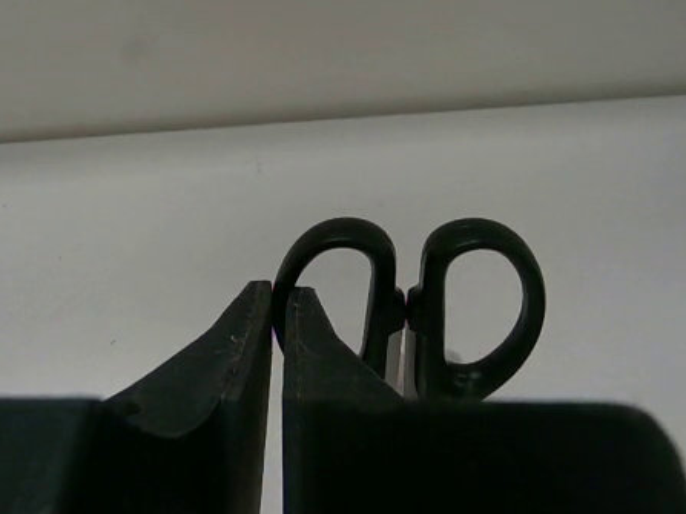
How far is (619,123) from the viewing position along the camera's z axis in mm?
570

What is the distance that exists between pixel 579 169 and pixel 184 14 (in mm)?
354

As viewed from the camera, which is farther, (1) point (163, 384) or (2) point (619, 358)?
(2) point (619, 358)

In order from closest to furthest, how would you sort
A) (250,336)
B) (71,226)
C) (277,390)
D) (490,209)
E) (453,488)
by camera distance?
1. (453,488)
2. (277,390)
3. (250,336)
4. (71,226)
5. (490,209)

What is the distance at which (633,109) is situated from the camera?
0.583 meters

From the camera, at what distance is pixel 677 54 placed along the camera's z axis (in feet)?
1.830

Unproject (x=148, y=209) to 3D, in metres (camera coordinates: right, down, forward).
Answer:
(-0.148, -0.036, 0.444)

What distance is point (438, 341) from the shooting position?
14.2 centimetres

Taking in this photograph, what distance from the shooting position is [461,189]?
0.502 m

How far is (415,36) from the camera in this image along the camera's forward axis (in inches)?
18.05

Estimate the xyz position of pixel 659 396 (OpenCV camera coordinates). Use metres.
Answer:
(0.221, 0.098, 0.439)

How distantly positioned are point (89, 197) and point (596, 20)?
0.428 m

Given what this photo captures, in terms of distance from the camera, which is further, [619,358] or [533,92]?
[533,92]

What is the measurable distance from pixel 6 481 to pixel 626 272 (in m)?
0.517

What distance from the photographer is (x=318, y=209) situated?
1.539 ft

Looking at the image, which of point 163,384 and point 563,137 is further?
point 563,137

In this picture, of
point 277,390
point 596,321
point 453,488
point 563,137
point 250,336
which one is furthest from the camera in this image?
point 563,137

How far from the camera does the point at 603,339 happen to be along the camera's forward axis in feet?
1.490

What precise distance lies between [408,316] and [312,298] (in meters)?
0.025

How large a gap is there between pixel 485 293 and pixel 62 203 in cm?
32.4

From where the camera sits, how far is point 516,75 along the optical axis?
53.0cm

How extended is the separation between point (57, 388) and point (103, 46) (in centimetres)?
23.1

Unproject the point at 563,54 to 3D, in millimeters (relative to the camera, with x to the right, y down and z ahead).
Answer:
(189, -175, 520)
